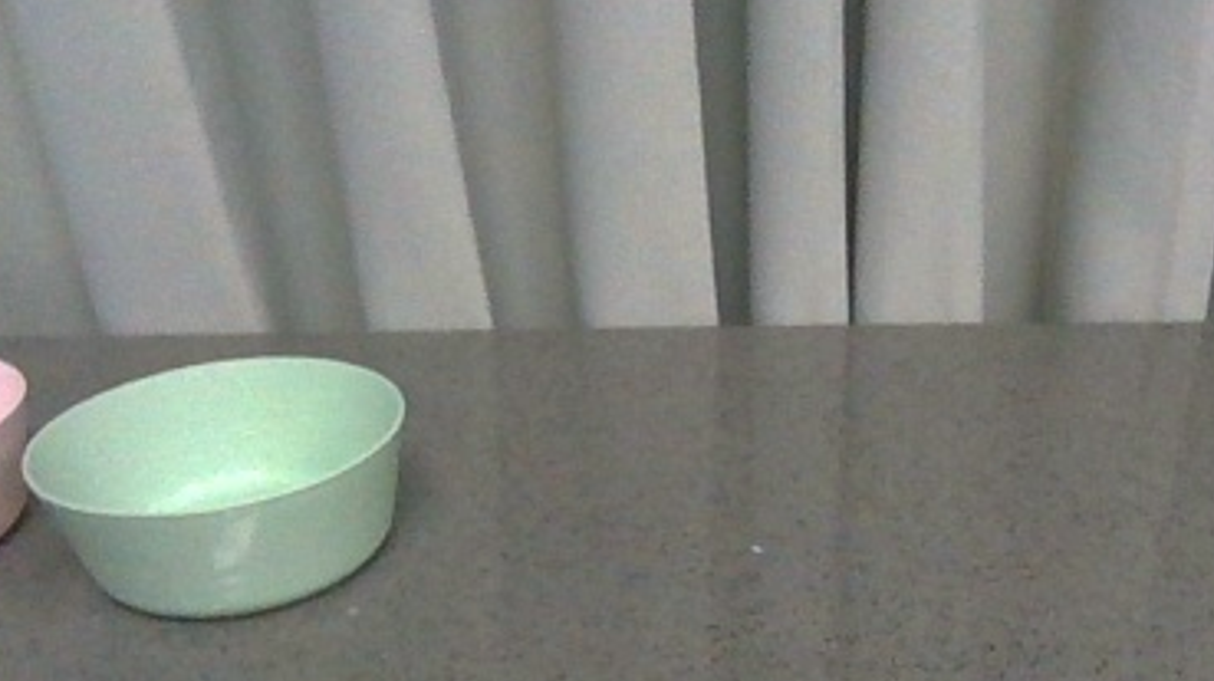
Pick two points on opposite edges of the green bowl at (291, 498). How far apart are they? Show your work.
True span ≈ 11.1 cm
Edges: (31, 488), (393, 488)
Span in pixels = 393 − 31 = 362 px
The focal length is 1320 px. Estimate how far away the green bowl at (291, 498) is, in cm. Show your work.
Depth = focal length × true span / span in pixels = 1320 × 11.1 / 362 = 40.5 cm
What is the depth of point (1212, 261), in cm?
64.3
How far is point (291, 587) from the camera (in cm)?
41.2
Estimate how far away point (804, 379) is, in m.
0.57
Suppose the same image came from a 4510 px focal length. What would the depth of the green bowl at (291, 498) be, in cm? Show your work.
Depth = focal length × true span / span in pixels = 4510 × 11.1 / 362 = 138.3 cm
